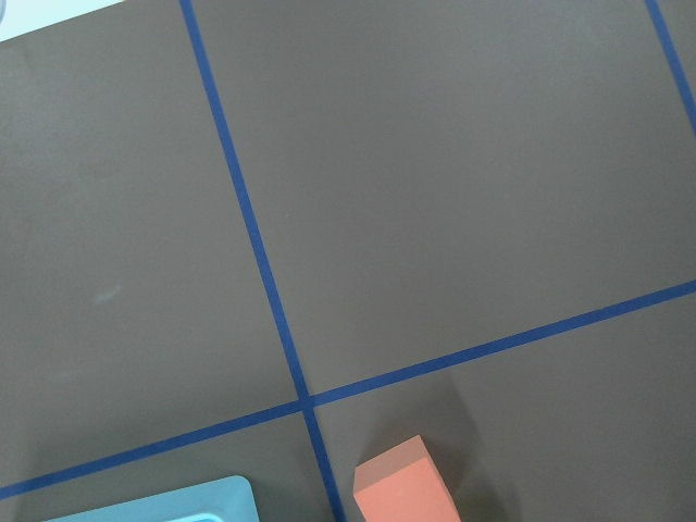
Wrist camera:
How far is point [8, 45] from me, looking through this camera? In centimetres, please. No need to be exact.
Point [8, 45] sits about 47 cm away.
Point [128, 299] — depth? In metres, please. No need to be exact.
0.45 m.
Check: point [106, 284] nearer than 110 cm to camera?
Yes
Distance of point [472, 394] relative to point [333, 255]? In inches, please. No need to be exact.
7 in
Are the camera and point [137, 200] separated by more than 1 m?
No
